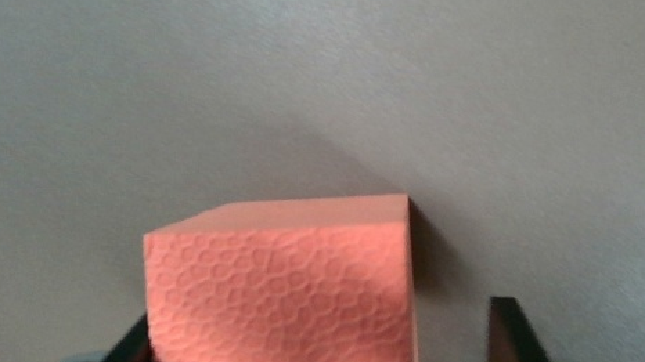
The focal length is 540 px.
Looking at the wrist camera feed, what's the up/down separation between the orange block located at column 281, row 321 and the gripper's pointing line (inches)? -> up 0.9in
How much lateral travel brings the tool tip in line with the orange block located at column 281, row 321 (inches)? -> left 0.4in
